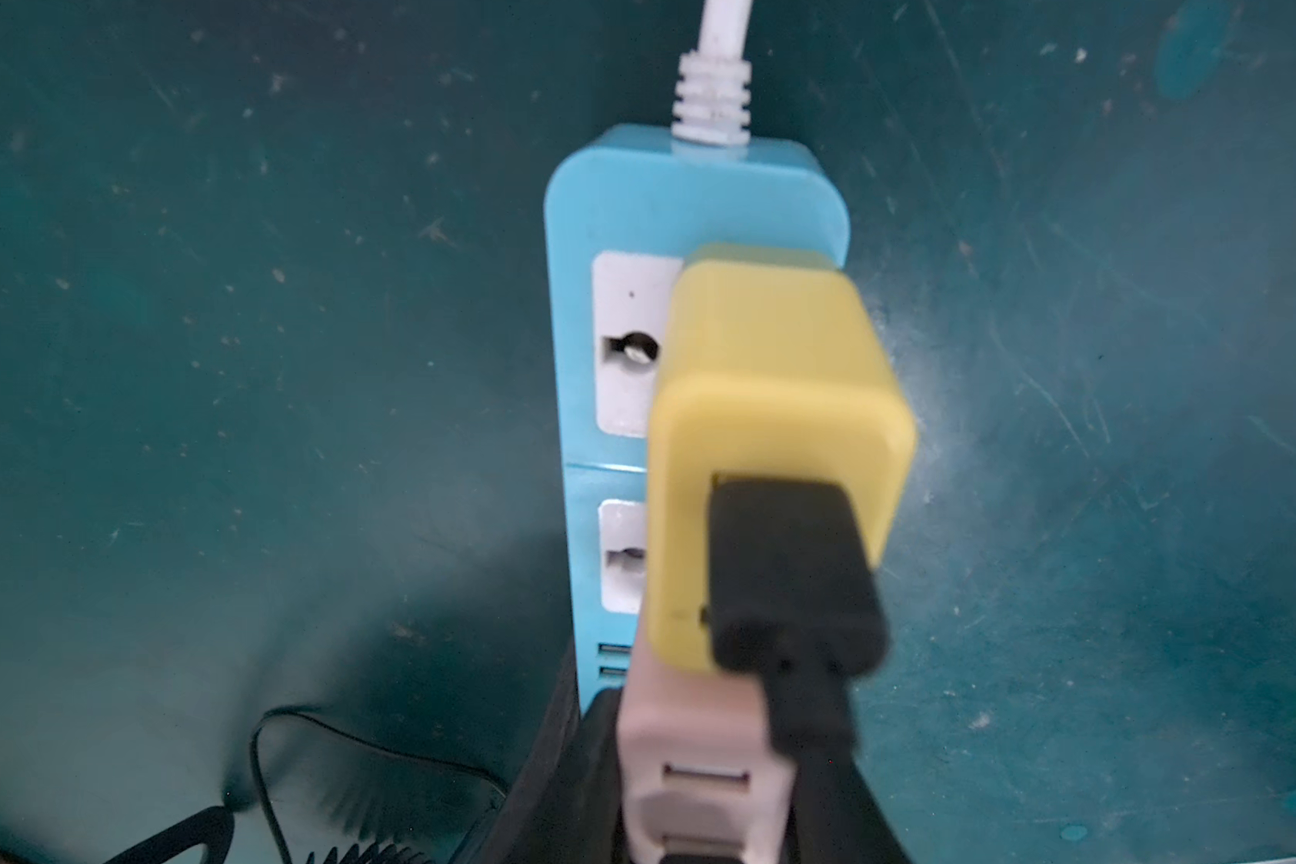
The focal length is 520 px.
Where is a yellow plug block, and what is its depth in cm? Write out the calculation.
Location: (777, 398)
Endpoints: (648, 454), (906, 471)
Size in pixels = √((906 - 648)² + (471 - 454)²) = 259 px
Real size ≈ 3.2 cm
Depth = focal length × real size / size in pixels = 520 × 3.2 / 259 = 6.4 cm
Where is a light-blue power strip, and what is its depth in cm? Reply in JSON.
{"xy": [644, 193], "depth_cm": 8.5}
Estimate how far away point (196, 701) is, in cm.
21.9
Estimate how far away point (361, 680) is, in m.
0.206
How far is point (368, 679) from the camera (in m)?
0.206
